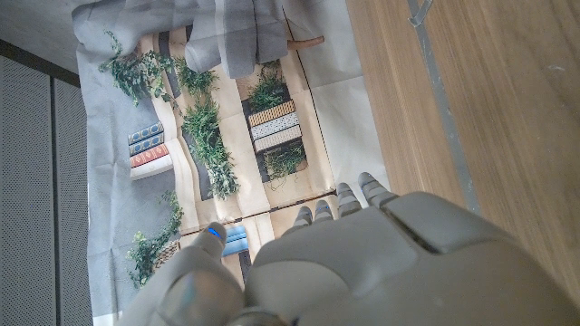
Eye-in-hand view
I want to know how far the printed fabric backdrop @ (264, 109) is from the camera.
~529 mm
